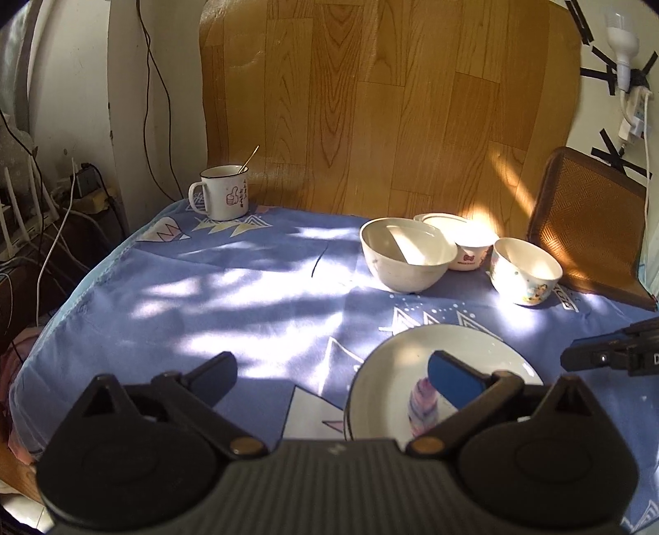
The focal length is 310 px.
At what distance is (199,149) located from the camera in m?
0.63

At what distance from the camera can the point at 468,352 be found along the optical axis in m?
0.28

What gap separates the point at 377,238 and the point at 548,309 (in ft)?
0.93

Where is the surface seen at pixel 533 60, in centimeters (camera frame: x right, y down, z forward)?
(38.1, -43.3, 38.1)

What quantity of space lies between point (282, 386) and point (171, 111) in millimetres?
680

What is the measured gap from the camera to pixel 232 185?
51.2cm

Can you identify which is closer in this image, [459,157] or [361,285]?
[361,285]

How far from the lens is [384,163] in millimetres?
594

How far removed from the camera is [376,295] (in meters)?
0.39

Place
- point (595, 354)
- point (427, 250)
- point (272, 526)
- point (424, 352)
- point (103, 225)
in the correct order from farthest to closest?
point (103, 225) → point (427, 250) → point (424, 352) → point (595, 354) → point (272, 526)

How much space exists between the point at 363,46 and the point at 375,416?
1.956ft

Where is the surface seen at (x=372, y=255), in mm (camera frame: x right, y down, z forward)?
(42, -32, 360)

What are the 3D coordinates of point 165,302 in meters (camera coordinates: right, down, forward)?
(-0.220, 0.025, 0.348)

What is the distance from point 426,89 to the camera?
48.2cm

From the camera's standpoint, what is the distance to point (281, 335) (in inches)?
12.68

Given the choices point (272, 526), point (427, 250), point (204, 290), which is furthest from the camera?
point (427, 250)

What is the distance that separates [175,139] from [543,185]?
2.770 ft

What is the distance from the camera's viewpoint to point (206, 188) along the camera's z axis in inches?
20.01

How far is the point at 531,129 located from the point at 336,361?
0.58 metres

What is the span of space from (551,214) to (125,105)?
3.156 ft

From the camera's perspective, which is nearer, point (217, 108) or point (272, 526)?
point (272, 526)

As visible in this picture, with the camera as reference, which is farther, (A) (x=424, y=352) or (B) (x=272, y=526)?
(A) (x=424, y=352)

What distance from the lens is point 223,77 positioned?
506 mm
